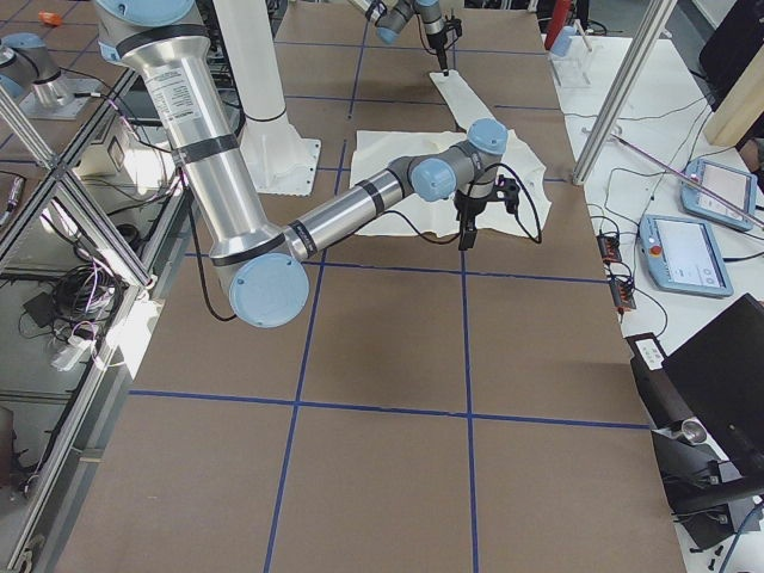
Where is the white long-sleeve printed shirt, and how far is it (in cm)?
(373, 154), 151.2 cm
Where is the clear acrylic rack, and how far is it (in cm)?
(570, 57), 195.3 cm
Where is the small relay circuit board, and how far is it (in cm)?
(609, 246), 137.3 cm
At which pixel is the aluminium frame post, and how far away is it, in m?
(657, 19), 1.012 m
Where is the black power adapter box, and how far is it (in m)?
(661, 393), 1.076 m
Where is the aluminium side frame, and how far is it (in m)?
(94, 234), 1.746 m
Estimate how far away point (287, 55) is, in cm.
189.9
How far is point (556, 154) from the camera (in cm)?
153.0
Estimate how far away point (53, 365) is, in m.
1.84
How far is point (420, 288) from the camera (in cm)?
120.9
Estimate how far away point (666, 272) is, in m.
1.32
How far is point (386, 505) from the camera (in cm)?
89.8
